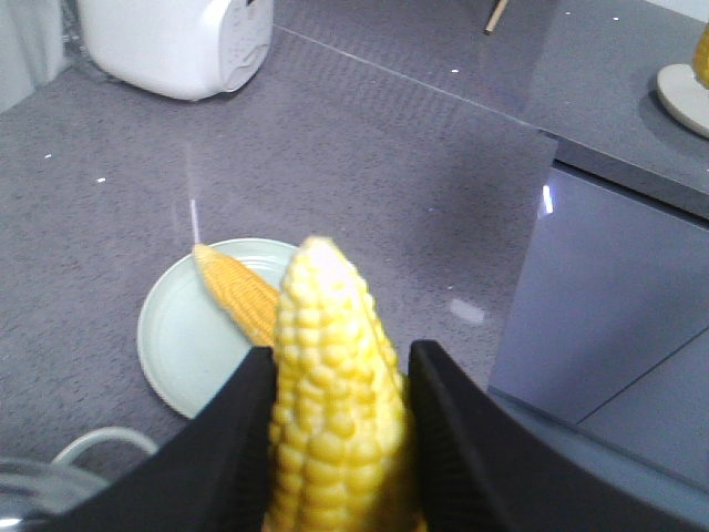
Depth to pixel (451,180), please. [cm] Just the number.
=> 71.2
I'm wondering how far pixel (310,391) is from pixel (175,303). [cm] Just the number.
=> 45.3
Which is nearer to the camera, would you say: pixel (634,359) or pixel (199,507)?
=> pixel (199,507)
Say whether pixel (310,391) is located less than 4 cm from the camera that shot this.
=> no
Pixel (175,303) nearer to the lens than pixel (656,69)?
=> yes
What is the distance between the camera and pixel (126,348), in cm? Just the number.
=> 49.6
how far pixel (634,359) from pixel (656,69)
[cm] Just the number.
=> 54.5
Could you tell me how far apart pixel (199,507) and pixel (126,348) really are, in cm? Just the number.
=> 47.4
